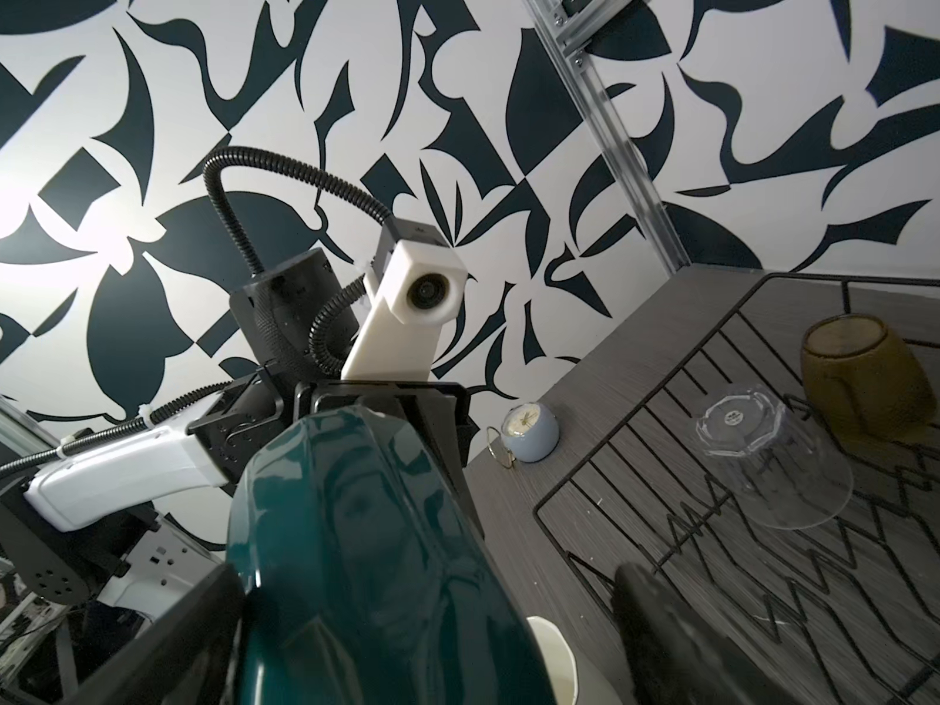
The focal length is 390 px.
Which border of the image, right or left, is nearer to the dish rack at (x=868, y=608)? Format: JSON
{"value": "right"}
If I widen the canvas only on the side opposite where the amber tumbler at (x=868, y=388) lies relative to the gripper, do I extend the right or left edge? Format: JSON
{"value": "left"}
